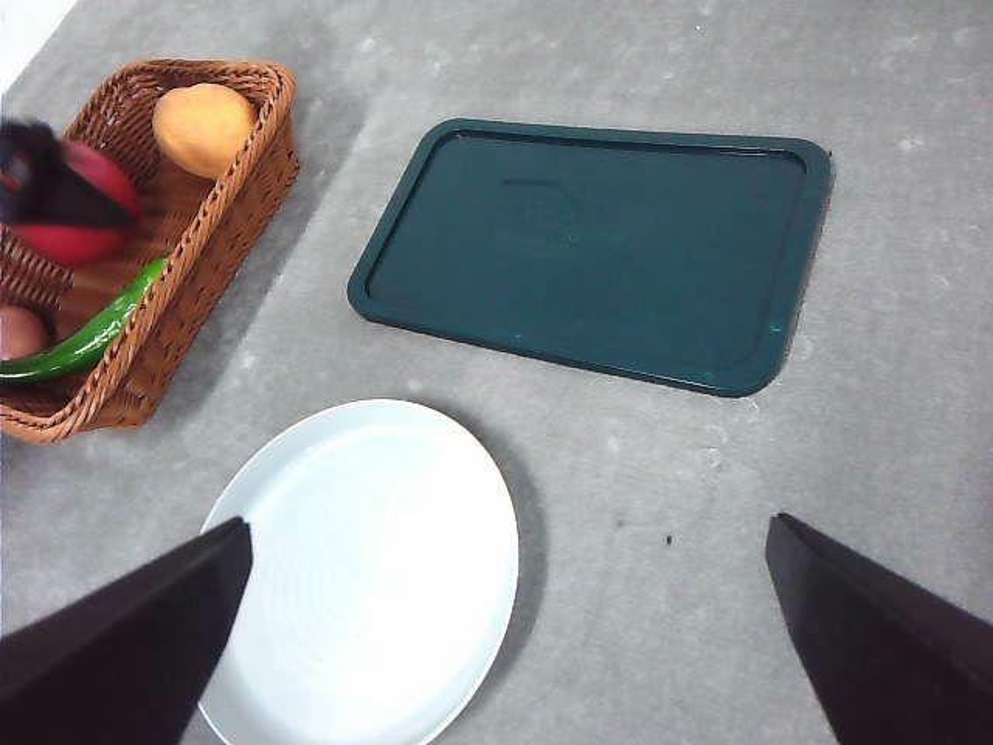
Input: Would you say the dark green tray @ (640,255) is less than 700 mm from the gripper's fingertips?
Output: Yes
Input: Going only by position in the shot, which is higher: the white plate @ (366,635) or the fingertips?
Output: The fingertips
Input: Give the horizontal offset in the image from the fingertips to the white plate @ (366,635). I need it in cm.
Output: 7.0 to the left
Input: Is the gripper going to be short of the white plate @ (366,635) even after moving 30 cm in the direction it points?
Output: No
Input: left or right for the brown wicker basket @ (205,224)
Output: left
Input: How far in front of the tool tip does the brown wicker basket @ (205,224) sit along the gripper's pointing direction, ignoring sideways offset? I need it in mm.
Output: 330
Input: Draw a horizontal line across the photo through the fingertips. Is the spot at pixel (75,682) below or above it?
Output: Below
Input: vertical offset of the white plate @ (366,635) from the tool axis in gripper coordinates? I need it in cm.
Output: 17.5 down
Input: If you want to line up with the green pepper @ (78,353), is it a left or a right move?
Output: left
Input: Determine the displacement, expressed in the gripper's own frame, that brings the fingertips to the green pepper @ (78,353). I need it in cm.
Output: 27.5 to the left / 8.0 down / 31.9 forward
